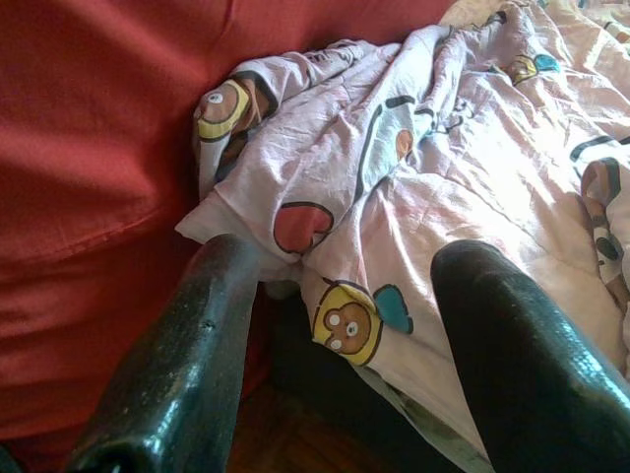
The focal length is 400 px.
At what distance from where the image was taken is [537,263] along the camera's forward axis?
1.210ft

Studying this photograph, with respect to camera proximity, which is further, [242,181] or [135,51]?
[242,181]

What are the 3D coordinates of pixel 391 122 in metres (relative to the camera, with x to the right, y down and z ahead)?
(0.079, -0.118, 0.413)

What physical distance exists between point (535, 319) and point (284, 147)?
0.318 metres

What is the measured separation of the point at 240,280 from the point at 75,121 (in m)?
0.209

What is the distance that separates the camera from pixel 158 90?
0.895 feet

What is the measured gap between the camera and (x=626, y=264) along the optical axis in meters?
0.326

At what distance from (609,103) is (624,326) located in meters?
0.442

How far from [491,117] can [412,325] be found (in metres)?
0.324

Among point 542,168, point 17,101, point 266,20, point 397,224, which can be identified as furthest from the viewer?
point 542,168

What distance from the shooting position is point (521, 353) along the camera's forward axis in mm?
64

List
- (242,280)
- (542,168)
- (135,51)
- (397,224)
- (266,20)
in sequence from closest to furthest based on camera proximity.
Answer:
1. (242,280)
2. (135,51)
3. (266,20)
4. (397,224)
5. (542,168)

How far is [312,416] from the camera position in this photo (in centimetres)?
74.9

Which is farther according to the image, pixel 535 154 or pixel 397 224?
pixel 535 154

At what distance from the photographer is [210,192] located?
372 millimetres

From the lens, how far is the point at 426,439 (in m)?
0.464

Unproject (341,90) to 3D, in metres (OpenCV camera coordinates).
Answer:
(0.026, -0.150, 0.408)

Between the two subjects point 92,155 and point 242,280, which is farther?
point 92,155

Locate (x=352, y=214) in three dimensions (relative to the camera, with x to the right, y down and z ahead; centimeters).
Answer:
(3.6, -2.1, 38.7)

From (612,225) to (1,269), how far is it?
491 mm

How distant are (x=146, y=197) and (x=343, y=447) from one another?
0.608 meters

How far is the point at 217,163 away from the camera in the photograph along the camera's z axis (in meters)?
0.349

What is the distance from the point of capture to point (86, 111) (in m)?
0.233
